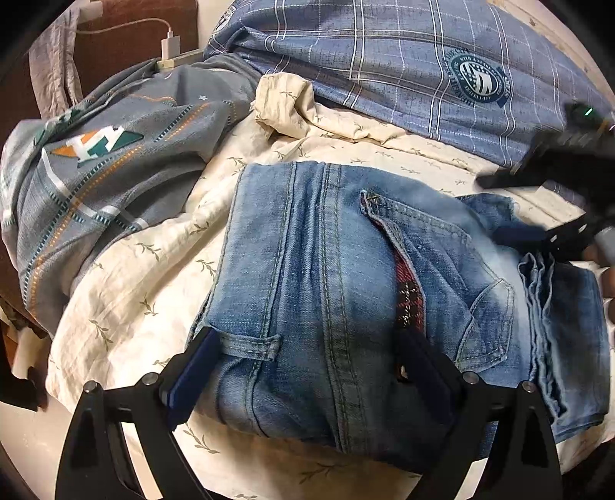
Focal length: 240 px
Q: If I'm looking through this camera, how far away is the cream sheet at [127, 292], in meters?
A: Depth: 0.13 m.
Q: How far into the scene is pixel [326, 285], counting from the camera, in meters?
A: Roughly 0.11 m from the viewpoint.
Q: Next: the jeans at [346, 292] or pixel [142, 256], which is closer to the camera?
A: The jeans at [346, 292], by the look of it.
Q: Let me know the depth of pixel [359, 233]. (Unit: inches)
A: About 5 in.
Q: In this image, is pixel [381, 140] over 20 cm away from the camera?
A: yes
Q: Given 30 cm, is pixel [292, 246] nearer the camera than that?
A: yes
